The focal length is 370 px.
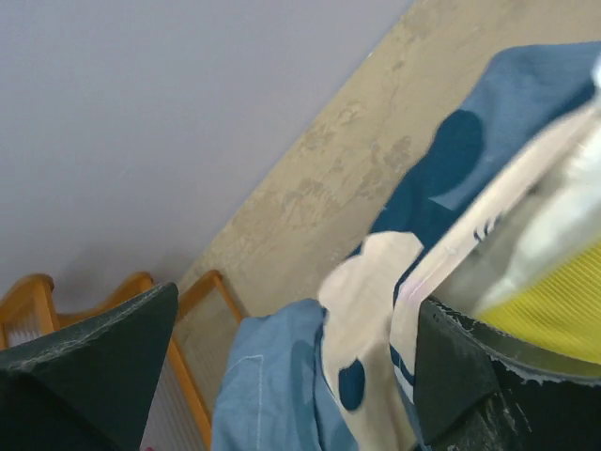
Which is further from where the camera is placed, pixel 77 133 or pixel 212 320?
pixel 212 320

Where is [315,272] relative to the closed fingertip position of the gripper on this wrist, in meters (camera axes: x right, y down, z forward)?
(0.025, 0.050, 0.475)

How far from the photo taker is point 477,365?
0.261 feet

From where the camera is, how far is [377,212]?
1.977ft

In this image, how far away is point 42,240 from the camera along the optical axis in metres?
0.513

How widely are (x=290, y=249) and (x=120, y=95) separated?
354mm

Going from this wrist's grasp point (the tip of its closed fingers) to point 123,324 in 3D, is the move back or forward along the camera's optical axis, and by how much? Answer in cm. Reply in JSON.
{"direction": "back", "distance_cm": 4.6}

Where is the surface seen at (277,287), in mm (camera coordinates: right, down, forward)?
(-49, 105, 647)

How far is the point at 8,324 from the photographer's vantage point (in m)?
0.476

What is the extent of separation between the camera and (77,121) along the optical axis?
0.447 m

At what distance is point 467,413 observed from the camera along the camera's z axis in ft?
0.277

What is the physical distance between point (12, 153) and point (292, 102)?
0.422 metres

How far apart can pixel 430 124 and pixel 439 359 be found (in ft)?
1.872

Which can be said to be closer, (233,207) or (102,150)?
(102,150)

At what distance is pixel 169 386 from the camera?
0.596 metres

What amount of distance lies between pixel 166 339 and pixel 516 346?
11.5 cm

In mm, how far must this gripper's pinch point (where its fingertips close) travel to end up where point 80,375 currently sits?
79

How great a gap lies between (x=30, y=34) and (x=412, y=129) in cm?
52.6

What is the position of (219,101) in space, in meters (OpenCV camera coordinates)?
(-0.133, -0.196, 0.563)

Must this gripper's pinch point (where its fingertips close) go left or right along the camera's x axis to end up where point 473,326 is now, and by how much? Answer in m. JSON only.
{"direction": "right", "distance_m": 0.053}

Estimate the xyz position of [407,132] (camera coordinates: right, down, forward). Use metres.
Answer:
(0.173, -0.164, 0.620)

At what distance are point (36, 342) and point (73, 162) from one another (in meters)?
0.471

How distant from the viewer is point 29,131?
16.56 inches

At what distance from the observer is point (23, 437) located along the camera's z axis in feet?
0.219
